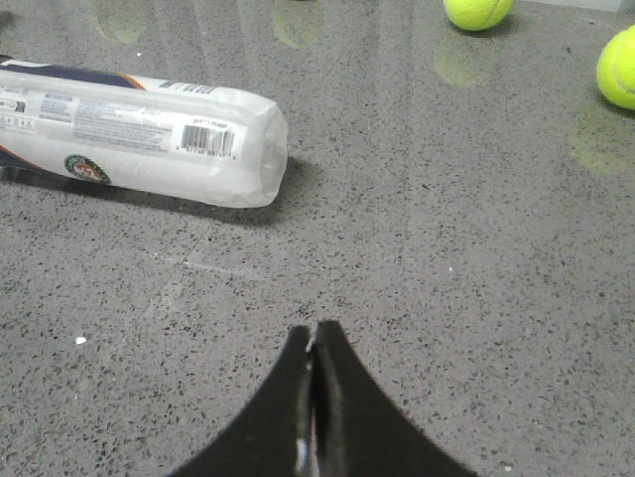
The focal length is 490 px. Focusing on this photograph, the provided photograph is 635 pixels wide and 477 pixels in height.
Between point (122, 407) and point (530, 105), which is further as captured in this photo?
point (530, 105)

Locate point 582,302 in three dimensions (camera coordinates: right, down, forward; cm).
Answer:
(14.9, 4.2, 27.3)

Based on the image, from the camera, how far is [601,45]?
48.5 cm

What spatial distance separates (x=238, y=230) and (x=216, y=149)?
0.187ft

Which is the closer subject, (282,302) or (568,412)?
(568,412)

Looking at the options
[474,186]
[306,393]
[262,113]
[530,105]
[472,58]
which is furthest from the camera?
[472,58]

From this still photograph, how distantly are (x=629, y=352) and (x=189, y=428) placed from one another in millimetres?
222

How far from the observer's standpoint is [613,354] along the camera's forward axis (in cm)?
25.0

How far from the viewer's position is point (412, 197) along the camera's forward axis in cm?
33.5

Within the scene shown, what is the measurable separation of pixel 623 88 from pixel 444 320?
258mm

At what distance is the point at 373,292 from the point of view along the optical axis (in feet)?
0.916

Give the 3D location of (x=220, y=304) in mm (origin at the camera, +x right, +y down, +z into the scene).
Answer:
(-53, 44, 275)

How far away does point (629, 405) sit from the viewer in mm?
232

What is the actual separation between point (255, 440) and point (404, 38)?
49.8 cm

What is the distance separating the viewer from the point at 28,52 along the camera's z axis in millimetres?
490

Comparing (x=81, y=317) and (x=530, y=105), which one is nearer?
(x=81, y=317)

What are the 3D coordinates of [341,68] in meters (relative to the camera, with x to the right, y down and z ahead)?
(0.026, -0.149, 0.461)

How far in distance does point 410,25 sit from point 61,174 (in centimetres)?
38.0

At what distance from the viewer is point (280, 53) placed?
48.4 centimetres

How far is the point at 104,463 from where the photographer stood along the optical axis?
8.57 inches

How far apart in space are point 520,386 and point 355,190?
0.161 metres

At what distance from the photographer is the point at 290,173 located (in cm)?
35.4

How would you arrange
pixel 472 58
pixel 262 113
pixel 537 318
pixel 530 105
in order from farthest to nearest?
1. pixel 472 58
2. pixel 530 105
3. pixel 262 113
4. pixel 537 318
